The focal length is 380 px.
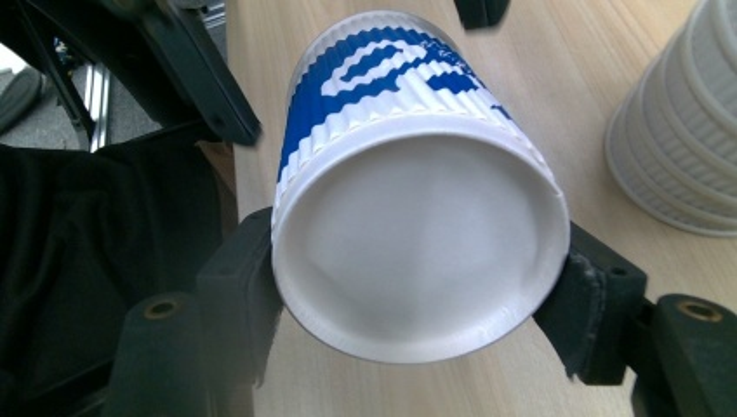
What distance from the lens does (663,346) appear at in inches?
2.37

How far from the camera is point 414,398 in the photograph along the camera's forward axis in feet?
0.50

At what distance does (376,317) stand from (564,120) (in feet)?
0.51

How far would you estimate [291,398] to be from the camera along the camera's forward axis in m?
0.16

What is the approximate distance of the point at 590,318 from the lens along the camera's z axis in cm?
7.1

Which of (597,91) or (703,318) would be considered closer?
(703,318)

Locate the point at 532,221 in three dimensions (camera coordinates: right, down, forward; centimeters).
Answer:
(3.2, 0.3, 7.3)

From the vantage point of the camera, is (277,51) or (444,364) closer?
(444,364)

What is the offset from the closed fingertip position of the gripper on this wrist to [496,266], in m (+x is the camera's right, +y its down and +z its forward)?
(0.017, 0.005, -0.036)

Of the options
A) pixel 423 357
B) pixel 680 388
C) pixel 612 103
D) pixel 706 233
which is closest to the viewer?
pixel 680 388

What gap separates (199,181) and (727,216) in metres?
0.28

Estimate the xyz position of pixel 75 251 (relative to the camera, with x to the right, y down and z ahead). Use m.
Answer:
(-0.175, 0.026, 0.225)

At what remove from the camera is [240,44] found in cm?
24.0

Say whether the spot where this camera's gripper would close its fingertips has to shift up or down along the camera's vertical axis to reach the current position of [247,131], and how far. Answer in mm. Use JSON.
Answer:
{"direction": "up", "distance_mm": 28}

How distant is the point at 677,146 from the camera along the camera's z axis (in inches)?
5.17

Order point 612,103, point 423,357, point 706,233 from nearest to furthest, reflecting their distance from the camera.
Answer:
1. point 423,357
2. point 706,233
3. point 612,103

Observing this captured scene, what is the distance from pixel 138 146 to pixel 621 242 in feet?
1.01

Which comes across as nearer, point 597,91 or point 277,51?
point 597,91

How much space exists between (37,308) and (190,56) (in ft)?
0.64

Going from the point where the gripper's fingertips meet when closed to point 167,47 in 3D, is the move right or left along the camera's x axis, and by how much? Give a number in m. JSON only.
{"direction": "left", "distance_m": 0.061}

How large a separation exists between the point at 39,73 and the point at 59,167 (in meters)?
0.97

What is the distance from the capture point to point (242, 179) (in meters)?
0.20

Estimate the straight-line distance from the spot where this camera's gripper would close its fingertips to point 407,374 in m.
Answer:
0.08

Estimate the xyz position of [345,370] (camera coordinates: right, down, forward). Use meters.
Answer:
(-0.010, 0.070, 0.162)

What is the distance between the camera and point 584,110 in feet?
0.61

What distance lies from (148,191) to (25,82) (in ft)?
3.48

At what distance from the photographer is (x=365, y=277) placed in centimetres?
7.4
